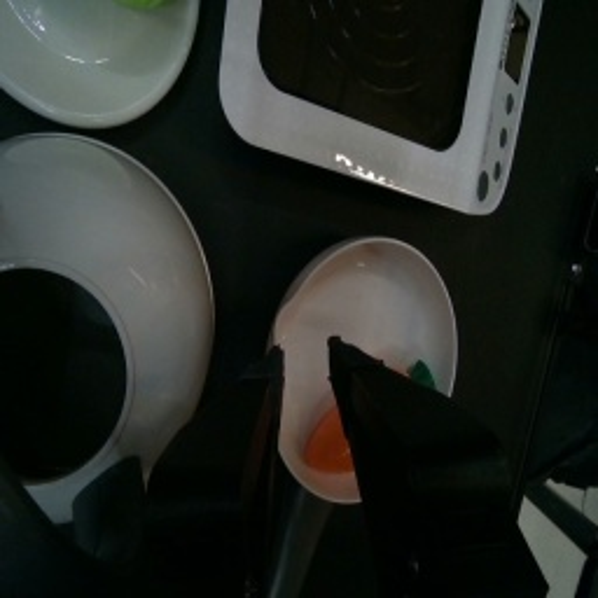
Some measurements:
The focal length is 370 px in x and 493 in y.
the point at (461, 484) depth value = 3in
